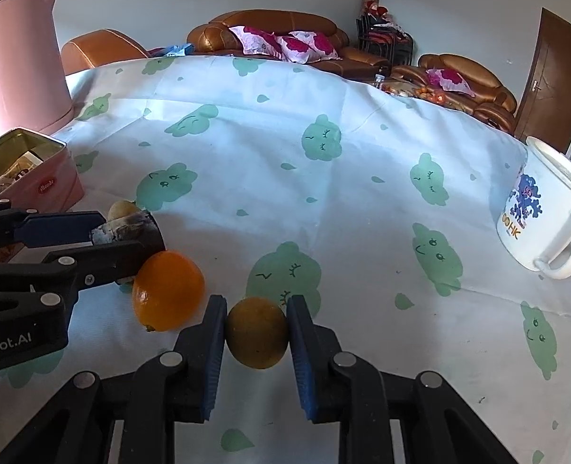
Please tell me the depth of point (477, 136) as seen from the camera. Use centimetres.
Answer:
Somewhere near 27.4 cm.
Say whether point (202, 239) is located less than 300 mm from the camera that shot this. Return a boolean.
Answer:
True
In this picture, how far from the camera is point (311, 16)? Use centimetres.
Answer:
Approximately 266.5 cm.
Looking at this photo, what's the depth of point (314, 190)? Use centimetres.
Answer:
Looks like 23.6 cm.
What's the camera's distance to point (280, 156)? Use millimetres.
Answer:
268 mm.
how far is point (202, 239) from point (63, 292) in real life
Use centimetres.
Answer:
I'd say 10.7 cm.
